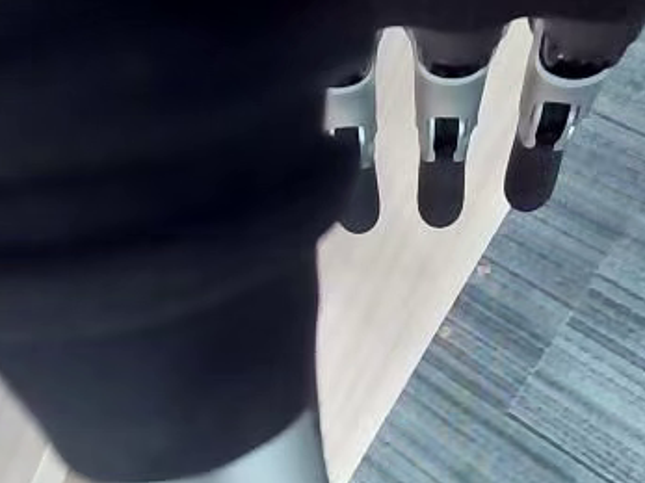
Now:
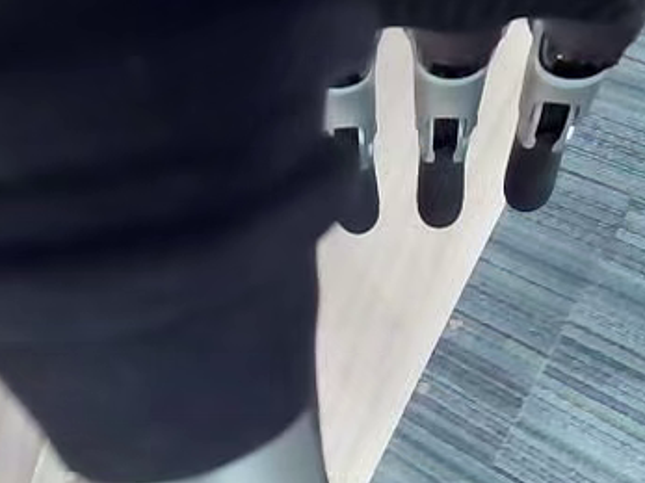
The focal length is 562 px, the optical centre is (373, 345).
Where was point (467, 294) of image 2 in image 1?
[497, 242]
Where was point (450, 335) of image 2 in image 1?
[477, 281]
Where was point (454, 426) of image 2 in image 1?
[472, 372]
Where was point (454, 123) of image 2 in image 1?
on the gripper
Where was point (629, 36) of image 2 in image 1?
on the gripper
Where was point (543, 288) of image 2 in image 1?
[575, 240]
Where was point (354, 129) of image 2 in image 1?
on the gripper
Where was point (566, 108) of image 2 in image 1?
on the gripper
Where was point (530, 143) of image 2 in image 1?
on the gripper
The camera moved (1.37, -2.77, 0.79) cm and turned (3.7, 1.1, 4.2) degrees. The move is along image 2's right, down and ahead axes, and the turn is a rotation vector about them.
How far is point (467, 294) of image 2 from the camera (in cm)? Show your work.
Same point in image 1: (497, 242)
Lens distortion: small
Corrected for the turn = (497, 242) rotated by (-3.7, -1.1, -4.2) degrees = (478, 271)
Parallax in y = 271 - 294 = -23 px
Pixels from centre = 271 - 345 = -74 px
Depth = (focal length · move down - pixels from centre · move ahead) / parallax = (562 · (-2.77) - (-74) · 0.79) / (-23) = (-1556.74 - (-58.46)) / (-23) = -1498.28 / (-23) = 65.1 cm
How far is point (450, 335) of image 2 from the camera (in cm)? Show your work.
Same point in image 1: (477, 281)
Lens distortion: small
Corrected for the turn = (477, 281) rotated by (-3.7, -1.1, -4.2) degrees = (462, 311)
Parallax in y = 311 - 335 = -24 px
Pixels from centre = 311 - 345 = -34 px
Depth = (focal length · move down - pixels from centre · move ahead) / parallax = (562 · (-2.77) - (-34) · 0.79) / (-24) = (-1556.74 - (-26.86)) / (-24) = -1529.88 / (-24) = 63.7 cm
